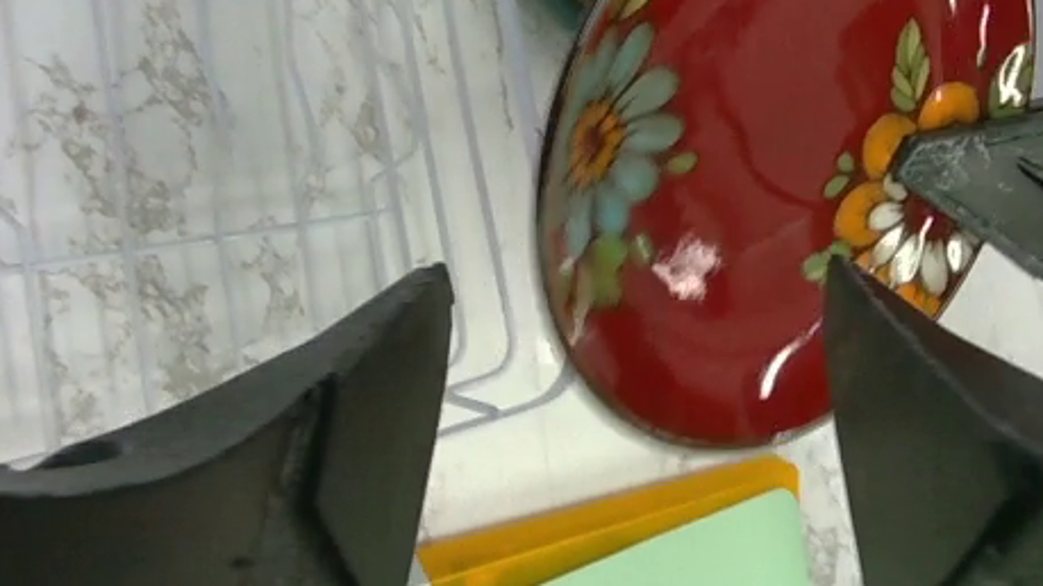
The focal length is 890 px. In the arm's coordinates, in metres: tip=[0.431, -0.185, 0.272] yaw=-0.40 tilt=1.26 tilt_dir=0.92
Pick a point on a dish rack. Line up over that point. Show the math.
Dish rack: pixel (219, 87)
Spot straight below the gripper: (538, 308)
Gap right in the image ≈ -0.023 m
Gap up in the image ≈ 0.113 m
Image right, in the arm's axes = (cos(yaw), sin(yaw)) = (cos(-0.40), sin(-0.40)) = (0.921, -0.389)
Image up, in the arm's axes = (-sin(yaw), cos(yaw)) = (0.389, 0.921)
Move = gap right × image right + gap up × image up = -0.023 × (0.921, -0.389) + 0.113 × (0.389, 0.921) = (0.023, 0.113) m
Target = tip + move = (0.431, -0.185) + (0.023, 0.113) = (0.454, -0.072) m
Length of the move = √(0.023² + 0.113²) = 0.115 m
Lined up to begin with (within 0.02 m)? 0.115 ≥ 0.02, so no
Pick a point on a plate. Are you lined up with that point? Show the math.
Plate: pixel (821, 1)
Spot straight below the gripper: (538, 308)
Gap right in the image ≈ 0.062 m
Gap up in the image ≈ 0.076 m
Image right, in the arm's axes = (cos(yaw), sin(yaw)) = (cos(-0.40), sin(-0.40)) = (0.921, -0.389)
Image up, in the arm's axes = (-sin(yaw), cos(yaw)) = (0.389, 0.921)
Move = gap right × image right + gap up × image up = 0.062 × (0.921, -0.389) + 0.076 × (0.389, 0.921) = (0.087, 0.046) m
Target = tip + move = (0.431, -0.185) + (0.087, 0.046) = (0.518, -0.139) m
Length of the move = √(0.087² + 0.046²) = 0.098 m
Lined up (within 0.02 m)? 0.098 ≥ 0.02, so no
